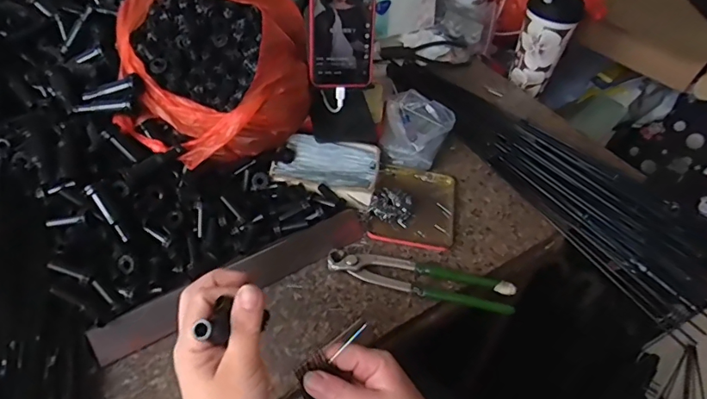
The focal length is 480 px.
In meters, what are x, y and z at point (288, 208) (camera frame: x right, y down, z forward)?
(-0.073, 0.011, 0.550)

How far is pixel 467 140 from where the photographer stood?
0.68 meters

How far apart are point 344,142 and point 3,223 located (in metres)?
0.37

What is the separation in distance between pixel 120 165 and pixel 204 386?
29.8 centimetres

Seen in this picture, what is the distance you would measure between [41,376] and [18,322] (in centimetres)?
5.0

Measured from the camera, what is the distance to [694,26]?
99.8 centimetres

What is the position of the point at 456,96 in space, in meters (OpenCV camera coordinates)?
(0.160, -0.158, 0.735)

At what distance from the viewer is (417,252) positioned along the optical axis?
1.816 feet

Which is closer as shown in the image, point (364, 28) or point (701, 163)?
point (364, 28)

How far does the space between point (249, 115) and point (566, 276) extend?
1075 mm

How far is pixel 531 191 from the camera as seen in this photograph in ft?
2.03

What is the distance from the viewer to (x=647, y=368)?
1.26m

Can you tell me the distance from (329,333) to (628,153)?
116.0 cm

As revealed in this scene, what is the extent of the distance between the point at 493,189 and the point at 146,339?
0.44 meters

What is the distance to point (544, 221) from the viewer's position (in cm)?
59.1

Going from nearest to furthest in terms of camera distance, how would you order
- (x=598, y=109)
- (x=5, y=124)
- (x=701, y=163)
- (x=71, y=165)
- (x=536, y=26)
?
(x=71, y=165) → (x=5, y=124) → (x=536, y=26) → (x=598, y=109) → (x=701, y=163)

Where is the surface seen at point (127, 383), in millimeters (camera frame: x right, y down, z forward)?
(-202, 164, 439)

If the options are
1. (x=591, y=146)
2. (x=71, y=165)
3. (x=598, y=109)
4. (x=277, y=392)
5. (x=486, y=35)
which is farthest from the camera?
(x=598, y=109)

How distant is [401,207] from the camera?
580 millimetres

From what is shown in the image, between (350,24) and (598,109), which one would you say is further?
(598,109)

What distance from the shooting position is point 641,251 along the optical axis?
546mm

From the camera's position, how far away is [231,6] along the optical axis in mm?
590

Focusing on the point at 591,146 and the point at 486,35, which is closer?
the point at 591,146
